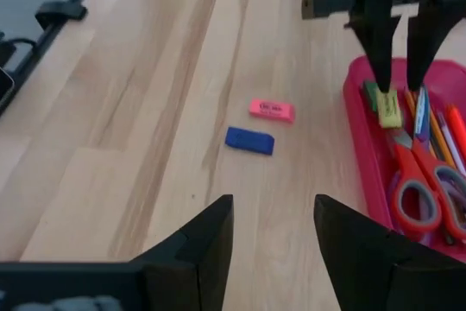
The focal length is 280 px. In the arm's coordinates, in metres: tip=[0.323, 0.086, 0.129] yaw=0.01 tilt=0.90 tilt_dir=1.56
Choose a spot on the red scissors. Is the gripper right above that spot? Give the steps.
Red scissors: pixel (430, 177)
Where the gripper would land: (254, 268)
Offset right in the picture ≈ 0.158 m
Offset up in the picture ≈ 0.074 m
Picture right, in the arm's axes = (cos(yaw), sin(yaw)) = (cos(0.01), sin(0.01)) = (1.000, 0.010)
Picture up, in the arm's axes = (-sin(yaw), cos(yaw)) = (-0.010, 1.000)
Move = offset right × picture right + offset up × picture up = 0.158 × (1.000, 0.010) + 0.074 × (-0.010, 1.000) = (0.157, 0.076) m
New position = tip + move = (0.323, 0.086) + (0.157, 0.076) = (0.480, 0.162) m
Distance to move = √(0.157² + 0.076²) = 0.174 m
Lined up (within 0.02 m)? 0.174 ≥ 0.02, so no
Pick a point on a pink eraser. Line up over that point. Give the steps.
Pink eraser: pixel (267, 109)
Where the gripper would land: (254, 268)
Offset right in the picture ≈ 0.015 m
Offset up in the picture ≈ 0.164 m
Picture right, in the arm's axes = (cos(yaw), sin(yaw)) = (cos(0.01), sin(0.01)) = (1.000, 0.010)
Picture up, in the arm's axes = (-sin(yaw), cos(yaw)) = (-0.010, 1.000)
Move = offset right × picture right + offset up × picture up = 0.015 × (1.000, 0.010) + 0.164 × (-0.010, 1.000) = (0.013, 0.164) m
New position = tip + move = (0.323, 0.086) + (0.013, 0.164) = (0.336, 0.250) m
Distance to move = √(0.013² + 0.164²) = 0.165 m
Lined up to begin with (within 0.02 m)? 0.165 ≥ 0.02, so no
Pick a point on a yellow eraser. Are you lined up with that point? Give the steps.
Yellow eraser: pixel (389, 113)
Where the gripper would land: (254, 268)
Offset right in the picture ≈ 0.144 m
Offset up in the picture ≈ 0.153 m
Picture right, in the arm's axes = (cos(yaw), sin(yaw)) = (cos(0.01), sin(0.01)) = (1.000, 0.010)
Picture up, in the arm's axes = (-sin(yaw), cos(yaw)) = (-0.010, 1.000)
Move = offset right × picture right + offset up × picture up = 0.144 × (1.000, 0.010) + 0.153 × (-0.010, 1.000) = (0.142, 0.154) m
New position = tip + move = (0.323, 0.086) + (0.142, 0.154) = (0.465, 0.240) m
Distance to move = √(0.142² + 0.154²) = 0.209 m
Lined up (within 0.02 m)? 0.209 ≥ 0.02, so no
